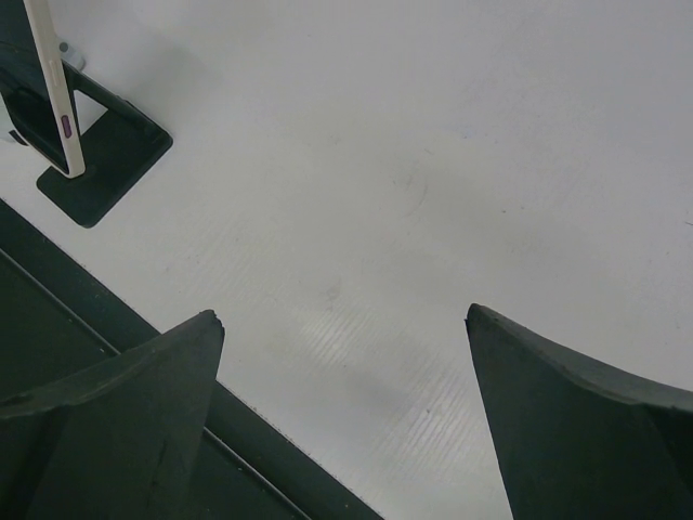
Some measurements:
which one closer to camera, the spot at pixel 118,455 or the spot at pixel 430,141? spot at pixel 118,455
what is distance of the spot at pixel 352,95 to the camera
Measure in metres. 0.398
Depth to the spot at pixel 535,360, please. Measure in metres. 0.095
How long would a straight line from the spot at pixel 458,265 to the spot at pixel 430,141 be, in metres? 0.118
How much more distant from the viewpoint is the spot at pixel 596,301 than the spot at pixel 661,443, in metres? 0.287
How far from the camera would you say the spot at pixel 458,265 is, in metres? 0.356
If you stretched a string from the spot at pixel 535,360 straight to the spot at pixel 596,301, how long would it be, in metres? 0.298
